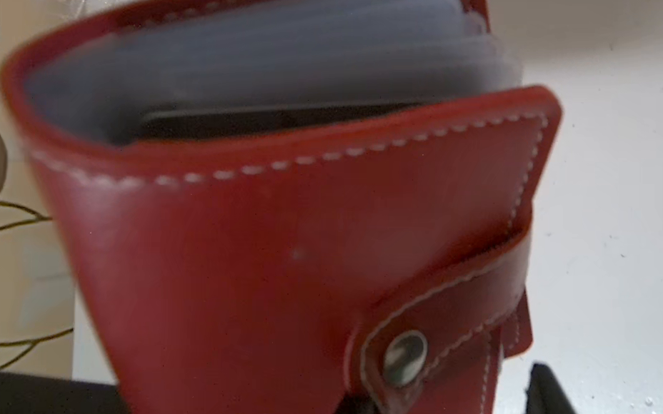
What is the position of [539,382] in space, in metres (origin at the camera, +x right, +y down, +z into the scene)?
(0.039, 0.030, 0.089)

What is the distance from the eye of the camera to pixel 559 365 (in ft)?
0.806

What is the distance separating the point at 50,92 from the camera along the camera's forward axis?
70 millimetres

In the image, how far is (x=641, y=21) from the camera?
199mm

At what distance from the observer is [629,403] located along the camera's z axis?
0.726 ft

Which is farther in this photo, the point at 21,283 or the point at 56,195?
the point at 21,283

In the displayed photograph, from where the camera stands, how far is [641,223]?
0.209 meters

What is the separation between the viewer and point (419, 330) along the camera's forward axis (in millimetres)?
83

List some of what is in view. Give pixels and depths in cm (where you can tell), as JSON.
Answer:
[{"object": "credit card", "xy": [270, 125]}, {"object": "clear sleeves", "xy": [305, 38]}, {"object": "snap", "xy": [403, 359], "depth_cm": 8.6}]

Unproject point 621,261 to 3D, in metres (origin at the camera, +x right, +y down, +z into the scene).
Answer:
(0.143, 0.026, 0.218)

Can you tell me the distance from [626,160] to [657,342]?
0.081m

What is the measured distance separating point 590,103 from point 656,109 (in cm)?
3.2

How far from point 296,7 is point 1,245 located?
0.774 m

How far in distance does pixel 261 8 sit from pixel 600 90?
0.208m

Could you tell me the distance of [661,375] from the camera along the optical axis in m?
0.210

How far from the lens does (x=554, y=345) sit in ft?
0.810
